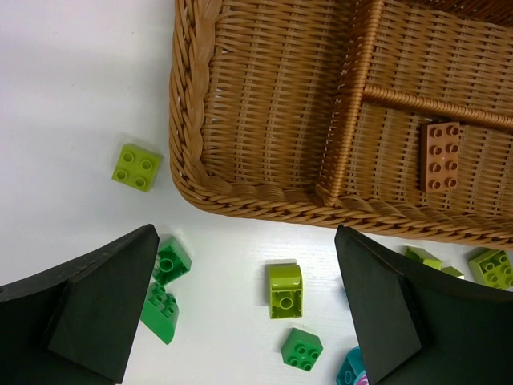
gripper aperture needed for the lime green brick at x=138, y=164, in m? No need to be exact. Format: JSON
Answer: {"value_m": 0.03}
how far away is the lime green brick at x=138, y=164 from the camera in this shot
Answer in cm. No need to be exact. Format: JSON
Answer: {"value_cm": 26}
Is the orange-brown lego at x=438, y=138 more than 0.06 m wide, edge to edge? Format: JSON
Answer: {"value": false}
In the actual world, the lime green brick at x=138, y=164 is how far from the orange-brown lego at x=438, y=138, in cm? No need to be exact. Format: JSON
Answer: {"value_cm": 26}
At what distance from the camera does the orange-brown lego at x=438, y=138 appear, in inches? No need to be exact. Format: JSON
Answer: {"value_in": 11}
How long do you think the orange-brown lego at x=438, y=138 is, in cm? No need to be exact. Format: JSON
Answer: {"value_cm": 6}
